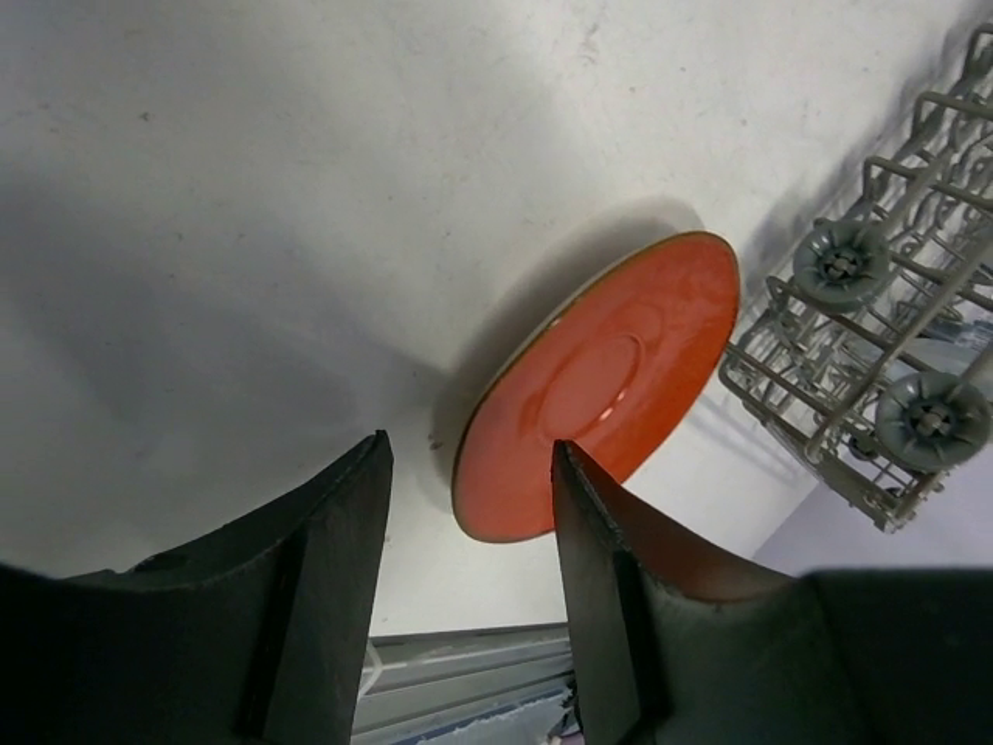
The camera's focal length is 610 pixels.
Could you tell me how far to the left or right the dish rack at 880,363 is from the fingers?
=> Estimate: 139 millimeters right.
Sideways adjustment for the plate at 608,376?
=> 42 millimeters right, approximately.
